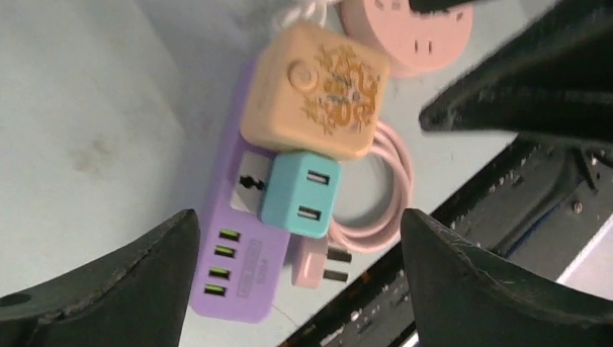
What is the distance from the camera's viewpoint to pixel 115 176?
0.809 feet

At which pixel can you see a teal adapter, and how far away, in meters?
(299,190), 0.211 meters

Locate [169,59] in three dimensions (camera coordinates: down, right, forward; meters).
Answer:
(-0.069, -0.082, 0.259)

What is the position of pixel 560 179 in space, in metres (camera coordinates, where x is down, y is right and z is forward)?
(0.006, 0.244, 0.414)

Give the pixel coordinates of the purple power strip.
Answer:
(244, 256)

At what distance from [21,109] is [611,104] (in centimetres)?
26.4

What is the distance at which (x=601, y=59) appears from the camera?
0.128 metres

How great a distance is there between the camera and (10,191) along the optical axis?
22.4cm

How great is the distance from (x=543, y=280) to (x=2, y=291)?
250mm

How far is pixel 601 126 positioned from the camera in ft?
0.481

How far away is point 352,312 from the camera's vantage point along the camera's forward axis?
31.5cm

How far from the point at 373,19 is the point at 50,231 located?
234 mm

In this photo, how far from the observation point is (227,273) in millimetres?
248

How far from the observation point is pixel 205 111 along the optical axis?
10.60 inches

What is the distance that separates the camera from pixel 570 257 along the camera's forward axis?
1.371 feet

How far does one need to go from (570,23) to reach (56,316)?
0.136 meters

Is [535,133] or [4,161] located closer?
[535,133]

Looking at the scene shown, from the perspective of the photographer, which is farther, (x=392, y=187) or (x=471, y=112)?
(x=392, y=187)

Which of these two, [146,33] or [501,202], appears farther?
[501,202]
